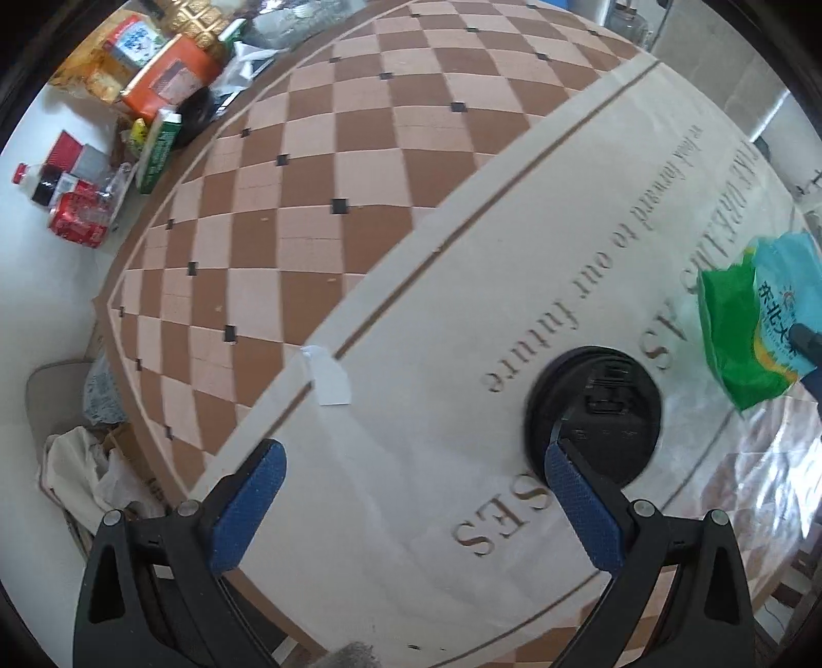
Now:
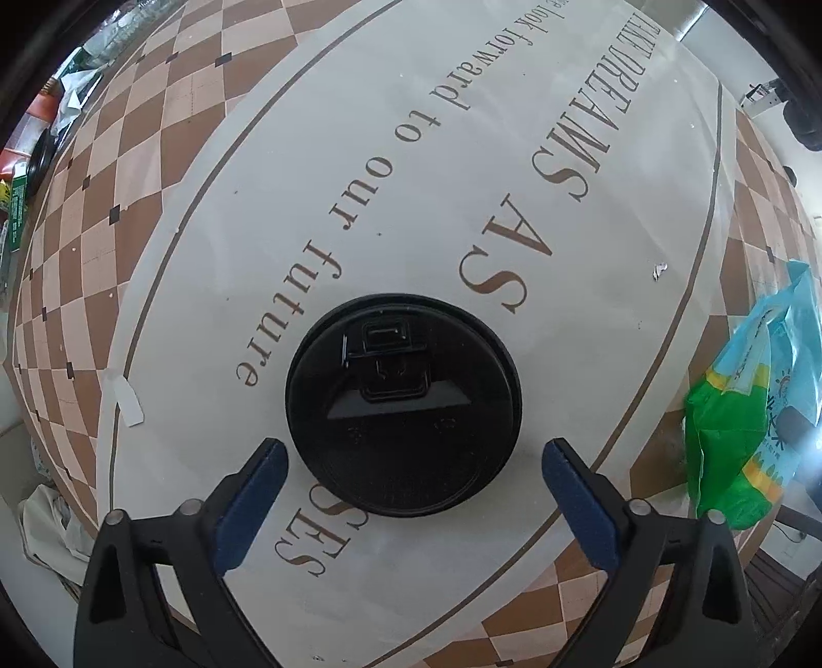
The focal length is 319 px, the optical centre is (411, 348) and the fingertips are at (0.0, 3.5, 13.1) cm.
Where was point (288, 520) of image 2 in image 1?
[480, 504]
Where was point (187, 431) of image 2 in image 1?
[408, 420]
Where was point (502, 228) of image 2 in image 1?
[663, 319]
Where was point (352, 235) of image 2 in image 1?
[586, 303]
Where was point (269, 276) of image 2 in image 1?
[524, 315]
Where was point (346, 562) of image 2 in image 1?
[512, 543]
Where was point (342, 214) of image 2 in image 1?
[580, 286]
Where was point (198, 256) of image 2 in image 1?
[457, 278]
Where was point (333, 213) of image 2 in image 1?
[574, 284]
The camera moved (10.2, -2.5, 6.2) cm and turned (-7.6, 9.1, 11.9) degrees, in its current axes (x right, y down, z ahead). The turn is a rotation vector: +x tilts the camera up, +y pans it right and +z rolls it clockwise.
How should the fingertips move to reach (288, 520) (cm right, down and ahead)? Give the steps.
In image 1: (480, 504)
Lens distortion: too large to triangulate
Depth ≈ 14.9 cm
Right of the camera ≈ -6.8 cm
Down from the camera ≈ 9.6 cm
From the fingertips = (right, down, depth) - fingertips = (-6.8, 9.6, 14.9) - (0.0, 3.5, 13.1) = (-6.8, 6.1, 1.8) cm
Between the fingers? no
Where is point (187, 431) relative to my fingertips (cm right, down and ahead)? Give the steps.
In image 1: (408, 420)
Lens distortion: too large to triangulate
Depth ≈ 14.7 cm
Right of the camera ≈ -13.0 cm
Down from the camera ≈ 4.8 cm
From the fingertips = (right, down, depth) - fingertips = (-13.0, 4.8, 14.7) - (0.0, 3.5, 13.1) = (-13.0, 1.3, 1.6) cm
Between the fingers? no
